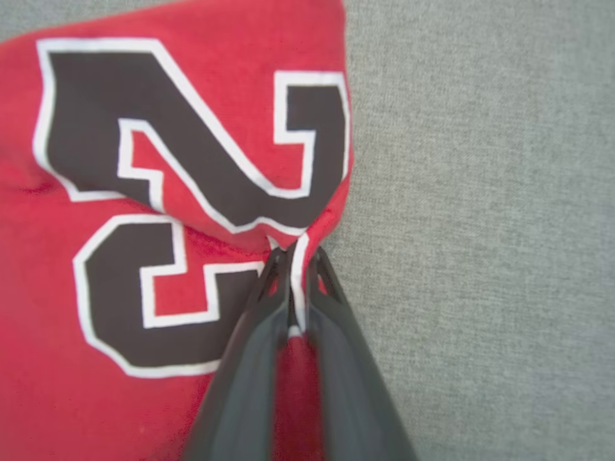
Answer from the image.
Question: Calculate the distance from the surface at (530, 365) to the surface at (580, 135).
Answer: 97 mm

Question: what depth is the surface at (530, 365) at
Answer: 120 mm

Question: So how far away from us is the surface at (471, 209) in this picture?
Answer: 128 mm

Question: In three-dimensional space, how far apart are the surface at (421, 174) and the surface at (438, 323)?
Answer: 58 mm

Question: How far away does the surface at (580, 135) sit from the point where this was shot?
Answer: 137 mm

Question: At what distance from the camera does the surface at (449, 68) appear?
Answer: 140 mm

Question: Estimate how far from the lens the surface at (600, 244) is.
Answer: 129 mm

